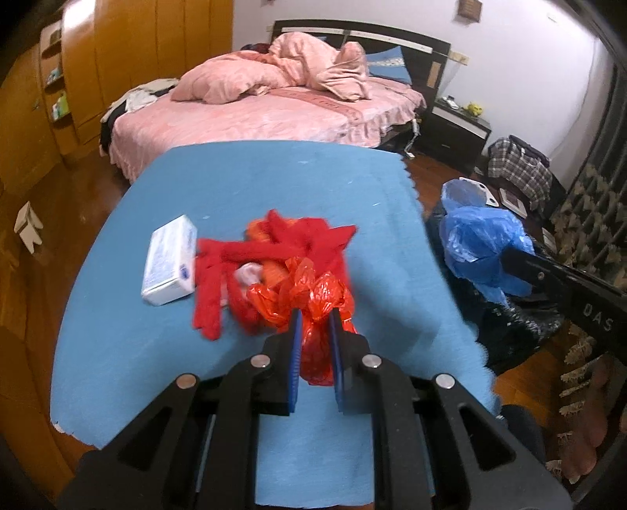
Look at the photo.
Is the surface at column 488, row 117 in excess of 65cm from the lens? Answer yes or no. yes
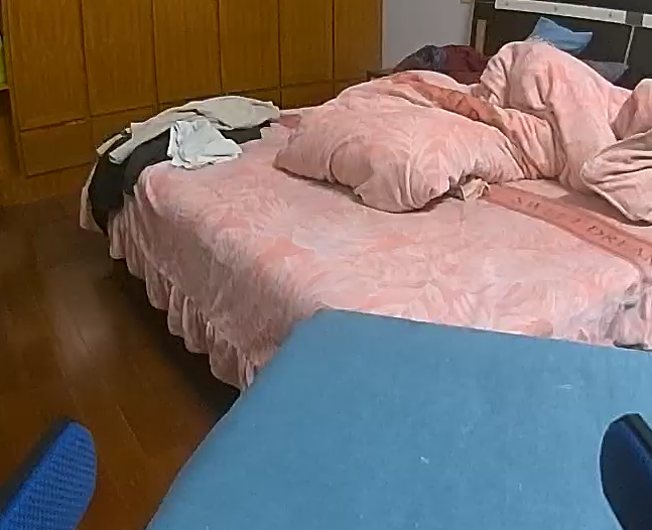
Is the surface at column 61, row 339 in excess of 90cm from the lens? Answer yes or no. yes
